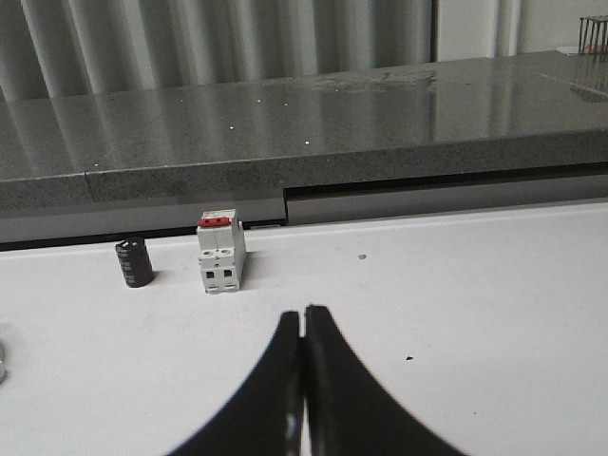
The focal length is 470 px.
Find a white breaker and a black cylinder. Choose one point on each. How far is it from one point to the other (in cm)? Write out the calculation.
White breaker: pixel (220, 235), depth ≈ 46.5 cm
Black cylinder: pixel (131, 251), depth ≈ 48.3 cm
Gap in the image plane ≈ 9.6 cm
Depth gap = 48.3 - 46.5 = 1.8 cm
Straight-line distance = √(gap in the image plane² + depth gap²) = √(9.6² + 1.8²) = 9.8 cm
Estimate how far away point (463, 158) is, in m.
0.541
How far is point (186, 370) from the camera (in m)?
0.380
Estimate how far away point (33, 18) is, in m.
1.014
